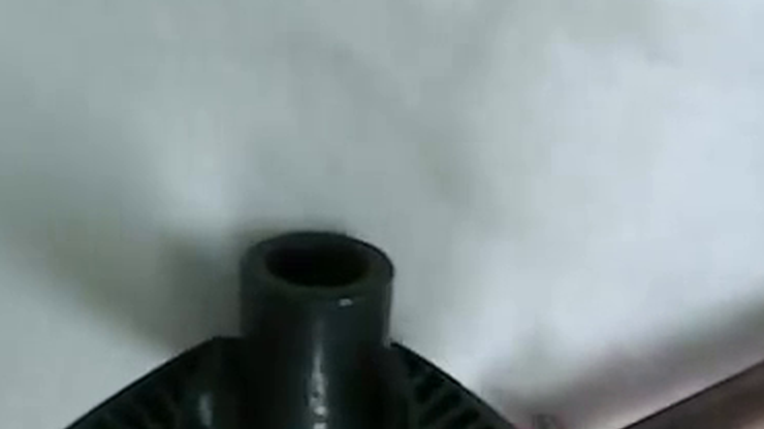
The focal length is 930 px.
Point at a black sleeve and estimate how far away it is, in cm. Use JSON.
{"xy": [319, 368], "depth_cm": 10.8}
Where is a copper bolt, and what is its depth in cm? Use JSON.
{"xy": [752, 407], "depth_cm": 10.8}
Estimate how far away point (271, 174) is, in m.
0.109
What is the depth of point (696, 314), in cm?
11.5
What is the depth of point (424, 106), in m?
0.104
